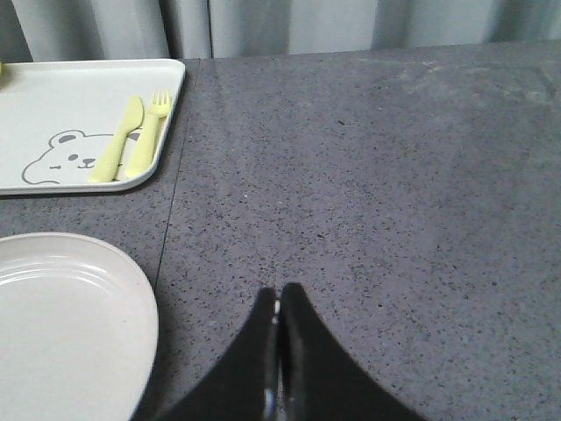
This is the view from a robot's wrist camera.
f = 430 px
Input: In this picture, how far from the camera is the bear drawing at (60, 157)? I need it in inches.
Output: 16.8 inches.
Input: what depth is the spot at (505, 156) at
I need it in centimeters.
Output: 41.7 centimeters.
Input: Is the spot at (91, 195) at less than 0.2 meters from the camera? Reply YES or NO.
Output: NO.
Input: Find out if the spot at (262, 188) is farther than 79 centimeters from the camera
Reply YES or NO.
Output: NO.
